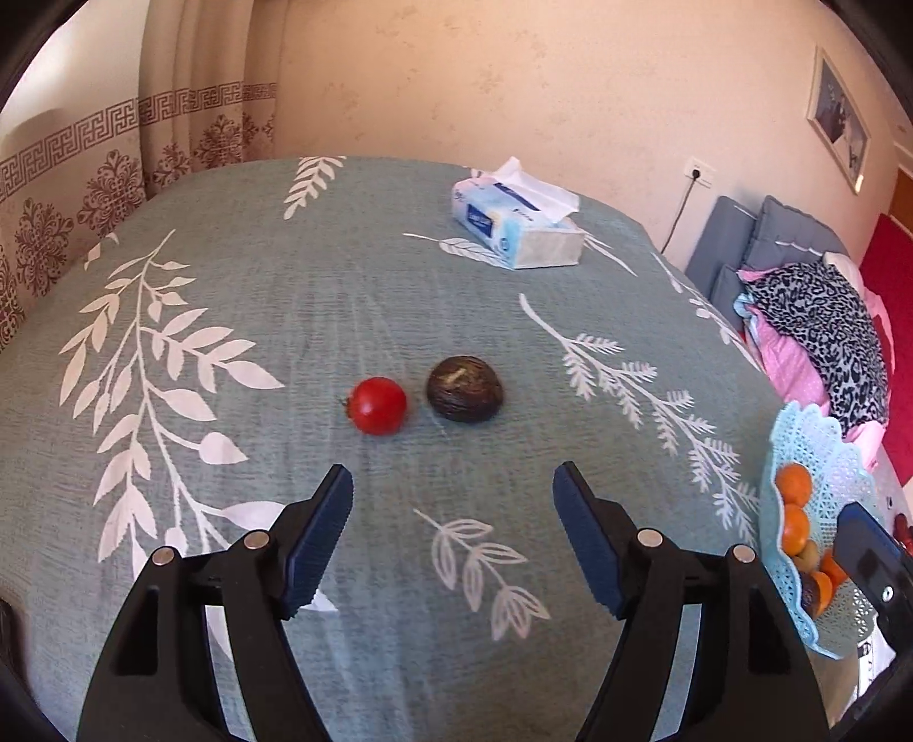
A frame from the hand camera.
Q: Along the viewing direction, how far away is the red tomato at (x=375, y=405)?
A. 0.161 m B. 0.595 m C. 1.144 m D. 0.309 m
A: A. 0.161 m
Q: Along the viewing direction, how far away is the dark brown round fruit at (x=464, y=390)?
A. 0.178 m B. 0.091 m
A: A. 0.178 m
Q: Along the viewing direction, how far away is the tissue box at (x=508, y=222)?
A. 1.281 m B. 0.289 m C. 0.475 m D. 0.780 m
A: B. 0.289 m
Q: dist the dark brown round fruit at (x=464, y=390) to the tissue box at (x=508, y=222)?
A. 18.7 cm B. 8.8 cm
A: A. 18.7 cm
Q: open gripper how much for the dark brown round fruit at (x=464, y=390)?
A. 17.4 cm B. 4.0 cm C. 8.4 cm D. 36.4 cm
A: B. 4.0 cm
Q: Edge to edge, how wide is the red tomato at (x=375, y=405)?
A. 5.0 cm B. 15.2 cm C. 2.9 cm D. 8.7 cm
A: C. 2.9 cm
